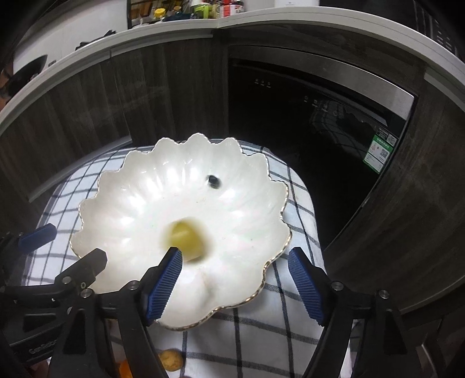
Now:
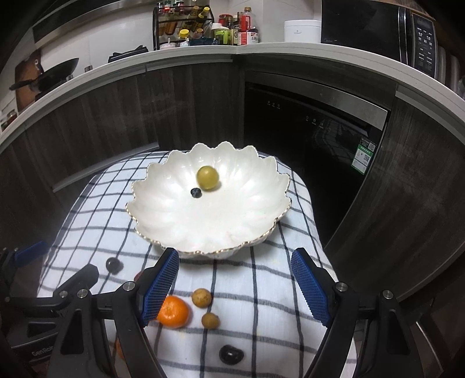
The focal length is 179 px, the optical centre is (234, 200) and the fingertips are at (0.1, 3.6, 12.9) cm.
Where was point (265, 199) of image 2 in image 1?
[252, 216]
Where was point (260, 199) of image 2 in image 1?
[246, 216]
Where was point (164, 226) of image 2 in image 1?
[120, 259]
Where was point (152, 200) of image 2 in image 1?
[105, 222]
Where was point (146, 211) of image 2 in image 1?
[96, 239]
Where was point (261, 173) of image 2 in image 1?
[247, 178]
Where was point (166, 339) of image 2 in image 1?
out of view
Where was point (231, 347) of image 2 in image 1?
out of view
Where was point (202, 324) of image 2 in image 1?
out of view
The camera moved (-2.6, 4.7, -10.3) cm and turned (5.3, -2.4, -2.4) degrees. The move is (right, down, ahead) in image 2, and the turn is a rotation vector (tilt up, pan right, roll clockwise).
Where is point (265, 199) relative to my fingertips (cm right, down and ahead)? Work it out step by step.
Match in image 1: (252, 216)
Lens distortion: small
Corrected for the turn = (252, 216) rotated by (-5.3, 2.4, 2.4) degrees = (259, 234)
Shift in y = 234 - 199 = 35 px
Pixels from centre = 234 - 200 = 34 px
Depth = (focal length × move down - pixels from centre × move ahead) / shift = (179 × 4.7 - 34 × (-10.3)) / 35 = (841.3 - (-350.2)) / 35 = 1191.5 / 35 = 34.0 cm
Right of the camera = (x - centre x) × depth / focal length = (265 - 234) × 34.0 / 179 = 5.9 cm
Down from the camera = (y - centre y) × depth / focal length = (199 - 200) × 34.0 / 179 = -0.2 cm
From the fingertips = (right, down, depth) - fingertips = (5.9, -0.2, 34.0) - (0.1, 3.6, 12.9) = (5.8, -3.8, 21.1) cm
Between the fingers? no
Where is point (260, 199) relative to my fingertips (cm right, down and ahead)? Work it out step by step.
Match in image 1: (246, 216)
Lens distortion: small
Corrected for the turn = (246, 216) rotated by (-5.3, 2.4, 2.4) degrees = (253, 234)
Shift in y = 234 - 199 = 35 px
Pixels from centre = 234 - 200 = 34 px
Depth = (focal length × move down - pixels from centre × move ahead) / shift = (179 × 4.7 - 34 × (-10.3)) / 35 = (841.3 - (-350.2)) / 35 = 1191.5 / 35 = 34.0 cm
Right of the camera = (x - centre x) × depth / focal length = (260 - 234) × 34.0 / 179 = 4.9 cm
Down from the camera = (y - centre y) × depth / focal length = (199 - 200) × 34.0 / 179 = -0.2 cm
From the fingertips = (right, down, depth) - fingertips = (4.9, -0.2, 34.0) - (0.1, 3.6, 12.9) = (4.8, -3.8, 21.1) cm
Between the fingers? no
